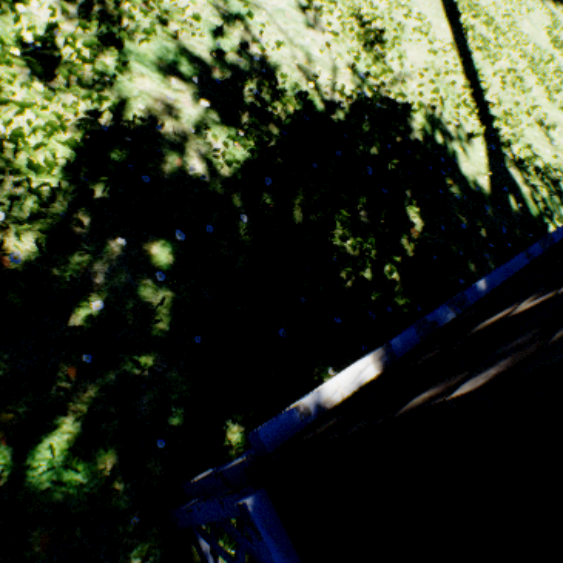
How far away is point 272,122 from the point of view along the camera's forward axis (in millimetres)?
5337

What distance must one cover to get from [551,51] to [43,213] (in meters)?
16.8

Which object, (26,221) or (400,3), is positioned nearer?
(26,221)

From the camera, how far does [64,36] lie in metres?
4.13

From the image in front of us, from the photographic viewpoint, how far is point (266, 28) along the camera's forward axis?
6.20 meters

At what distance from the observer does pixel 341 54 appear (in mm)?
6907

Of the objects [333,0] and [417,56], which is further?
[417,56]

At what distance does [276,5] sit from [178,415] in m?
5.90

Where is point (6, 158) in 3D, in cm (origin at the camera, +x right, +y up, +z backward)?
(-194, 87, -330)

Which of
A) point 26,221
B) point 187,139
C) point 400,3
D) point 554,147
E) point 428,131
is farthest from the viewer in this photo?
point 554,147

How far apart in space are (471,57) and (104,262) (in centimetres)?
993

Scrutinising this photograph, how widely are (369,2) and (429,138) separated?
325cm

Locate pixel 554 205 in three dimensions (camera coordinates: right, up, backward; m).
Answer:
(4.79, 1.38, -8.88)

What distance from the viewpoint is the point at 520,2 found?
16.3 metres

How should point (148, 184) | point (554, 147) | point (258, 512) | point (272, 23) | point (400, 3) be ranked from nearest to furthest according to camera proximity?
1. point (258, 512)
2. point (148, 184)
3. point (272, 23)
4. point (400, 3)
5. point (554, 147)

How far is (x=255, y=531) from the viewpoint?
221 centimetres

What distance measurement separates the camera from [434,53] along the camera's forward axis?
30.1 ft

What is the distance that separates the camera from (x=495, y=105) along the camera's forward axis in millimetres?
9759

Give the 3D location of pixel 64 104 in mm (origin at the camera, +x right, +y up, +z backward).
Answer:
(-1778, 1451, -3799)

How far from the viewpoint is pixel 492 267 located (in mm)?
6600

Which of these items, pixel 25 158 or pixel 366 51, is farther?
pixel 366 51

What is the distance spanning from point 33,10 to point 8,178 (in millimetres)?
1908

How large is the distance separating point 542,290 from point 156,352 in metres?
2.36
